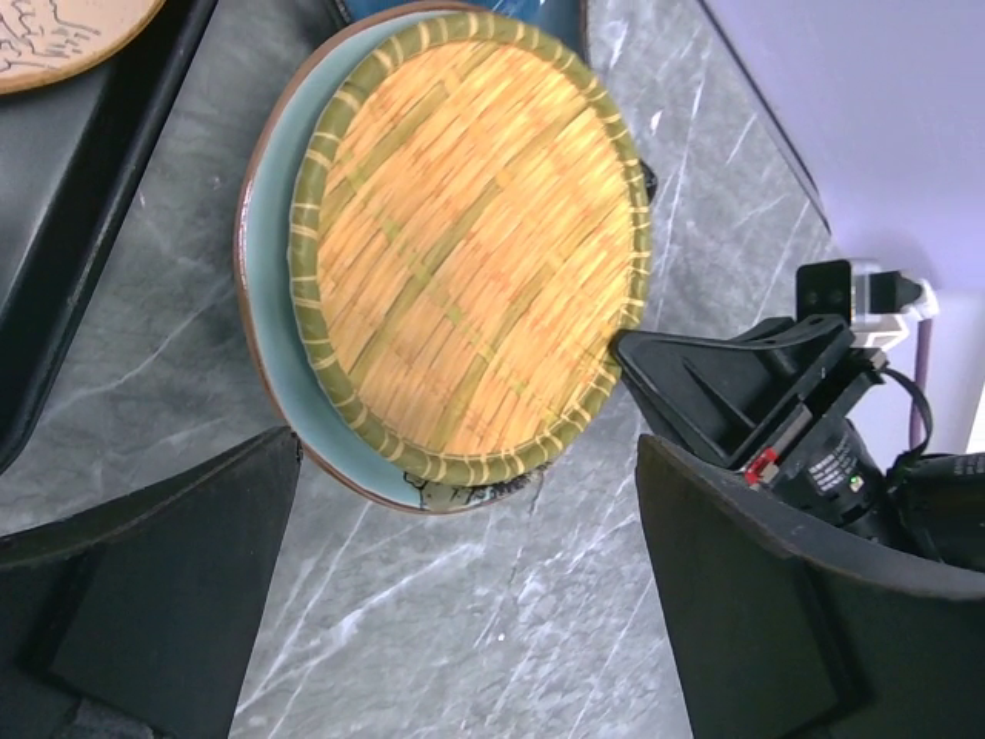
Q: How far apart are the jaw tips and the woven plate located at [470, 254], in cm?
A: Right now, the woven plate located at [470, 254] is 11.1cm from the gripper tips.
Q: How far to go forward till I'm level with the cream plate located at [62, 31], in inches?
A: Only counting the approach direction, the cream plate located at [62, 31] is forward of the fingertip plane by 4.0in.
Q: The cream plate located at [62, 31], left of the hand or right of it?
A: Relative to the end effector, the cream plate located at [62, 31] falls on the left.
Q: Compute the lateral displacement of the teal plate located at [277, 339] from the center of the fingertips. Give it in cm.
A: With respect to the gripper tips, the lateral displacement of the teal plate located at [277, 339] is 6.2cm to the left.
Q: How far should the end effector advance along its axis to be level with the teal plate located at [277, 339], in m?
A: Along the gripper's pointing direction, the teal plate located at [277, 339] lies ahead of the fingertips by 0.047m.
